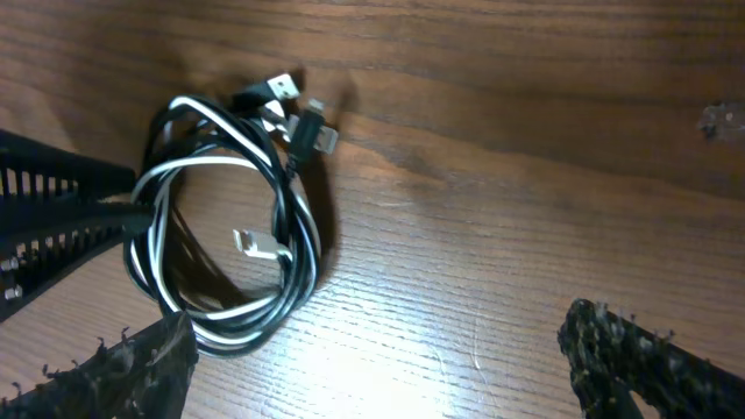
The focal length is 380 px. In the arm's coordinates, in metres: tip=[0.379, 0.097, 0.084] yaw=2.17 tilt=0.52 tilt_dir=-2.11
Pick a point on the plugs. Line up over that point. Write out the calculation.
Plugs: pixel (305, 122)
Spot straight below the gripper: (414, 286)
Gap right in the image ~ -0.053 m
Gap up in the image ~ 0.081 m
Image right, in the arm's axes = (cos(yaw), sin(yaw)) = (cos(2.17), sin(2.17)) = (-0.564, 0.826)
Image up, in the arm's axes = (-sin(yaw), cos(yaw)) = (-0.826, -0.564)
Move = gap right * image right + gap up * image up = -0.053 * (-0.564, 0.826) + 0.081 * (-0.826, -0.564) = (-0.037, -0.089) m
Target = tip + move = (0.379, 0.097) + (-0.037, -0.089) = (0.342, 0.008) m
Length of the move = sqrt((-0.037)**2 + (-0.089)**2) = 0.096 m
Lined up before moving (within 0.02 m)? 0.096 >= 0.02, so no
